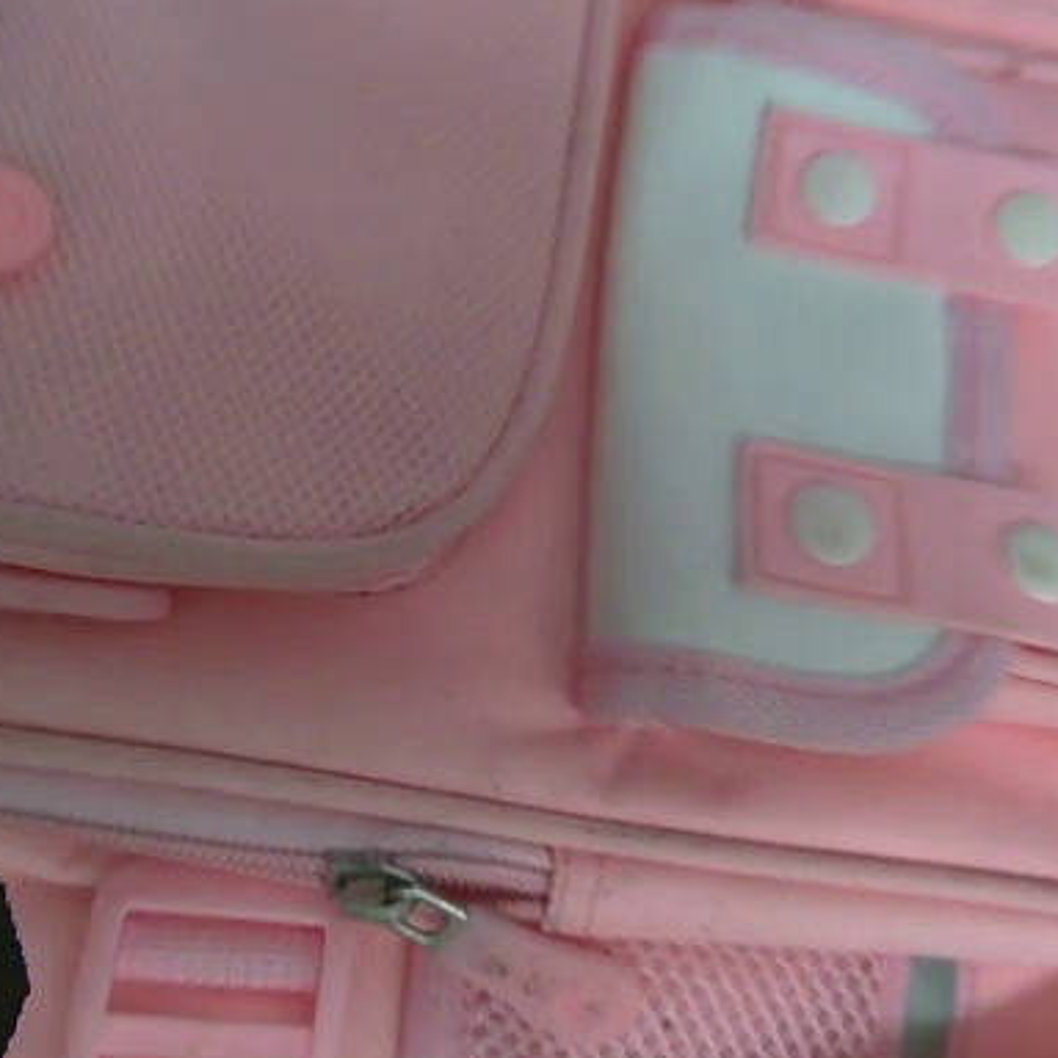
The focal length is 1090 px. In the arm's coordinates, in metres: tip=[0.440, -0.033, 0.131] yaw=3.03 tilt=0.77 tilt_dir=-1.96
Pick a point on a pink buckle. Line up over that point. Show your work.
Pink buckle: at (203, 1006)
Spot straight below the gripper: (451, 900)
Offset right in the picture ≈ -0.030 m
Offset up in the picture ≈ -0.012 m
Picture right, in the arm's axes = (cos(yaw), sin(yaw)) = (cos(3.03), sin(3.03)) = (-0.994, 0.111)
Picture up, in the arm's axes = (-sin(yaw), cos(yaw)) = (-0.111, -0.994)
Move = offset right * picture right + offset up * picture up = -0.030 * (-0.994, 0.111) + (-0.012) * (-0.111, -0.994) = (0.031, 0.009) m
Goal = tip + move = (0.440, -0.033) + (0.031, 0.009) = (0.471, -0.024) m
Length of the move = sqrt(0.031^2 + 0.009^2) = 0.032 m
Lined up before moving (within 0.02 m)? 0.032 >= 0.02, so no
